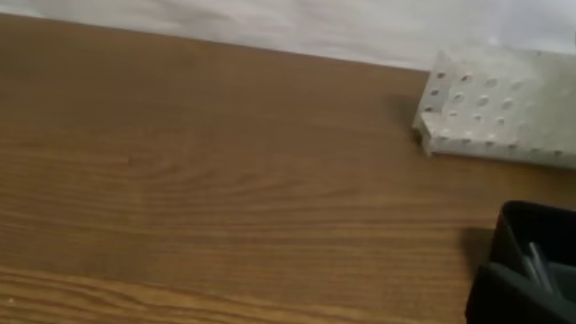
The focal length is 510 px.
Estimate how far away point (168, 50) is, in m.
0.61
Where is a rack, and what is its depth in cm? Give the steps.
Pixel: (534, 110)
Edges: (531, 163), (544, 52)
Size in the image = sqrt((544 - 531)^2 + (163 - 52)^2) = 112 px
True size: about 10.4 cm
Distance = focal length * true size / size in the image = 510 * 10.4 / 112 = 47.4 cm
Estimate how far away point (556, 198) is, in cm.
43.6
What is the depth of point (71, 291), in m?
0.30
